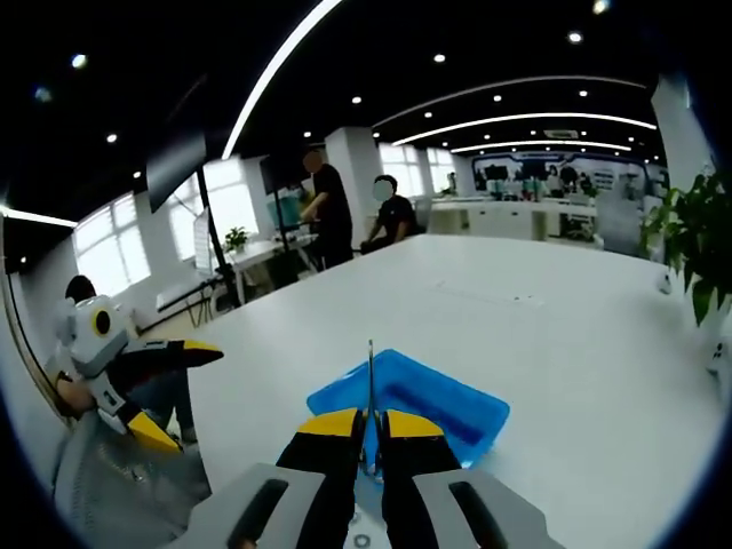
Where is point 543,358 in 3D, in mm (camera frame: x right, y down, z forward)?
(248, 93, 269)

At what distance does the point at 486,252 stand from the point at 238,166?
167.93 inches

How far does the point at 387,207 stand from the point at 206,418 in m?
2.241

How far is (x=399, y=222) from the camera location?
7.097ft

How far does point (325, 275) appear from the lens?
2.800ft

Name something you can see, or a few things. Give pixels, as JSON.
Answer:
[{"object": "tweezers", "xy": [371, 374]}]

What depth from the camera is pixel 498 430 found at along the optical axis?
152 millimetres

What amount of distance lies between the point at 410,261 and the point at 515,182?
470.2 cm

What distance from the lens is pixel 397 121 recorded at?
12.429 feet

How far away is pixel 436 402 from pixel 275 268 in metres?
2.659

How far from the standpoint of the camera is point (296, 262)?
2.251 m

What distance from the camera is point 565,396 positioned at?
0.650 ft

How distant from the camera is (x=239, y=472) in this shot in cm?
18.7

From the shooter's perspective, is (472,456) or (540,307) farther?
(540,307)

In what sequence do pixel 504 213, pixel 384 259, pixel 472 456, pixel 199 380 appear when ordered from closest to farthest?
pixel 472 456, pixel 199 380, pixel 384 259, pixel 504 213

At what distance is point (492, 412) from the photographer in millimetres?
180

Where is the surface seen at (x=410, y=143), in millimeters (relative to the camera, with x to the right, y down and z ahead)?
(992, -3647, 5031)

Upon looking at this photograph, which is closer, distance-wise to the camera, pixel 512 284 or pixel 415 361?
pixel 415 361
